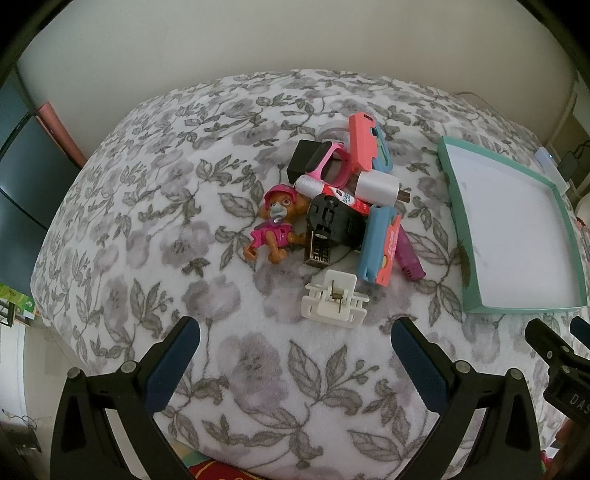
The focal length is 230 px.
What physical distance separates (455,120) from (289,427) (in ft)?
1.71

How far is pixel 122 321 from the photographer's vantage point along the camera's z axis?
0.694 feet

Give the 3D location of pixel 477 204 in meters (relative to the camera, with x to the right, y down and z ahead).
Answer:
(0.235, -0.063, 0.216)

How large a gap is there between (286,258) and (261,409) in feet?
0.48

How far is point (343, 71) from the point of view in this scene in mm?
400

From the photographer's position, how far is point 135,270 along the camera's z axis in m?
0.24

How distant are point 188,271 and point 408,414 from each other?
26.3 cm

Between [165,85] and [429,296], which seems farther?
[165,85]

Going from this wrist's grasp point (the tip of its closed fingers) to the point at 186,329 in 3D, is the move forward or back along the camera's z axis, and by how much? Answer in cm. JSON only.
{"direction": "back", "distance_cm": 3.7}

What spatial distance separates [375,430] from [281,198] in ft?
0.77

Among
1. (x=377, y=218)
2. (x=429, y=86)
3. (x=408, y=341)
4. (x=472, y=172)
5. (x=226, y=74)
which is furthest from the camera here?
(x=226, y=74)

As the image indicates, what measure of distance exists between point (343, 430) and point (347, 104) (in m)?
0.45

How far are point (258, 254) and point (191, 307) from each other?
3.51 inches

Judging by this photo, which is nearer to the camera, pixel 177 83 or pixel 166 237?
pixel 166 237

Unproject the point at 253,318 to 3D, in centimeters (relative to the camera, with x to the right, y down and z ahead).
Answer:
(-3.8, 6.0, 20.0)

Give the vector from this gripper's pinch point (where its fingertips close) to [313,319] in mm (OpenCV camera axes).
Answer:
(18, 23, 61)

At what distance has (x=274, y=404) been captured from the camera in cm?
16.5

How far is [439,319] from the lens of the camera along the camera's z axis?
0.578 ft

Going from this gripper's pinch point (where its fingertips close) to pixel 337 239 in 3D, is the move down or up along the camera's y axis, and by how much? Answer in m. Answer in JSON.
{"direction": "up", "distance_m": 0.047}

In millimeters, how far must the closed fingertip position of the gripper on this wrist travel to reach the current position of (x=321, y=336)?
72

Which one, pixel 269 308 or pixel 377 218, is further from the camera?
pixel 269 308

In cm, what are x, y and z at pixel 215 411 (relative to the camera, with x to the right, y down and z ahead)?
(-7.3, 14.7, 16.4)

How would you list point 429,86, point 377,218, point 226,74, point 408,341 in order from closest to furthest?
point 408,341 < point 377,218 < point 429,86 < point 226,74

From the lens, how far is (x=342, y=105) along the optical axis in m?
0.32

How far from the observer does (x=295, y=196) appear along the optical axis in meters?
0.22

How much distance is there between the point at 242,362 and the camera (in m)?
0.18

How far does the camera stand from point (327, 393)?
0.17 meters
